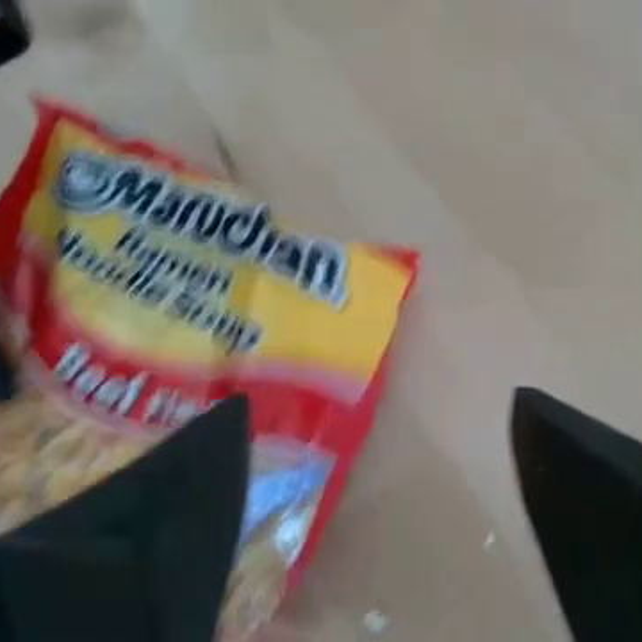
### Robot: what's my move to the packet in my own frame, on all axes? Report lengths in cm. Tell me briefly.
The packet is 5.2 cm left, 0.4 cm up and 5.4 cm forward.

